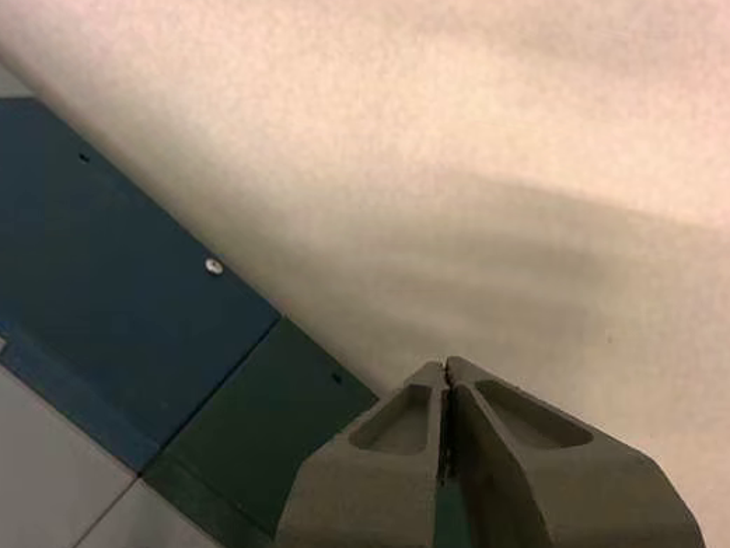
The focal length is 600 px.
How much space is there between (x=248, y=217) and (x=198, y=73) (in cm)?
4.7

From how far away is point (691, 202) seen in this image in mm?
169

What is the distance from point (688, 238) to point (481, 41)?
3.35 inches

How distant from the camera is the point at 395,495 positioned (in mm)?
75

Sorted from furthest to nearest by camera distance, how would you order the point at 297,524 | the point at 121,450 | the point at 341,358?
the point at 341,358, the point at 121,450, the point at 297,524

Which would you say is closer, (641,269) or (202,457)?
(202,457)

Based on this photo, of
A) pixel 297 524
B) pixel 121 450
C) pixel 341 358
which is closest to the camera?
pixel 297 524

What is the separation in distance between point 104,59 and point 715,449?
0.772 ft

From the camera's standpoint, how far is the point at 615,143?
6.65 inches

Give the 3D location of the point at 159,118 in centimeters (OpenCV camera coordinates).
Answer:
(-6.5, -5.0, 19.5)

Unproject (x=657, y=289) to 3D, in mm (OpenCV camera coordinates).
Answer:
(91, 5, 179)

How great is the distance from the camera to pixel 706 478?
19.3 cm

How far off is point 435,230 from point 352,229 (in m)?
0.03

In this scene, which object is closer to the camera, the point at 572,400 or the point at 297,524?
the point at 297,524

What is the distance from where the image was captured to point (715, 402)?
0.608 ft

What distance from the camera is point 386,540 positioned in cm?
7.0

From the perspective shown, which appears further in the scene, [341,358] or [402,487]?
[341,358]

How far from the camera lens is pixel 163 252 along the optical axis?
17.3cm

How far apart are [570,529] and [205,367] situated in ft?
0.34

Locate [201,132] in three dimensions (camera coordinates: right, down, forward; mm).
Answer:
(-52, -45, 194)

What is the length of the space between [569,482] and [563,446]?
0.01 meters

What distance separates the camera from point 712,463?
0.628 ft

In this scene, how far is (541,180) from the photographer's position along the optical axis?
0.18 m
